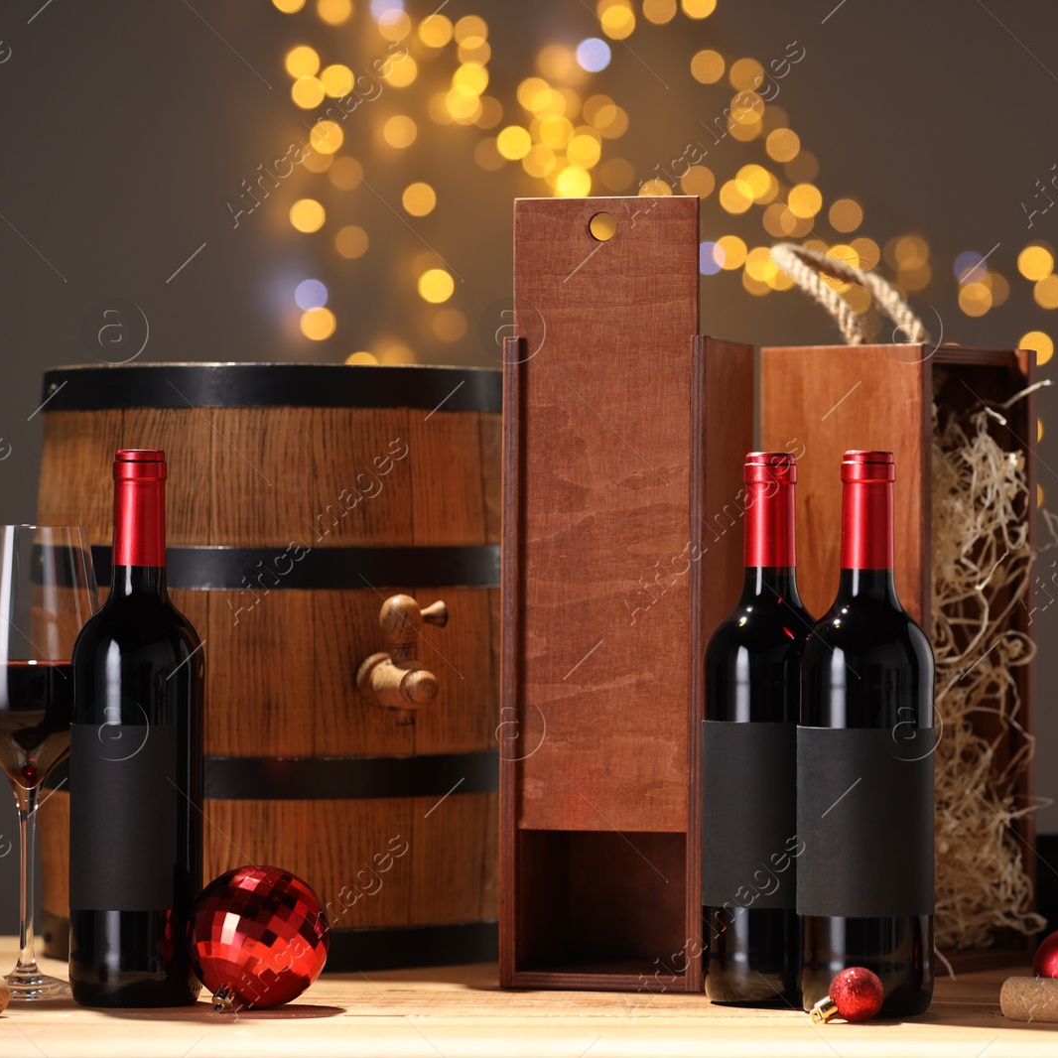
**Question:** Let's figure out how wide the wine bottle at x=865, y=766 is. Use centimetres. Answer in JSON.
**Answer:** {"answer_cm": 7.0}

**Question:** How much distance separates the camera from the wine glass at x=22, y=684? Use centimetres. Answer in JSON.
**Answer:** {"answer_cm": 141.8}

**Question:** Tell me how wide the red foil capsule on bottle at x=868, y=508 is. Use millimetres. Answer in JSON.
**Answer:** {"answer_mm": 26}

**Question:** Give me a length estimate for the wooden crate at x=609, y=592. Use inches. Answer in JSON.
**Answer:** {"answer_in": 17.4}

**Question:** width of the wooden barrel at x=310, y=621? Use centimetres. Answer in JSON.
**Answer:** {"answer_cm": 29.0}

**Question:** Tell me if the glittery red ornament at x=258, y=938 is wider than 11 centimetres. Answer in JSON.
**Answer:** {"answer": false}

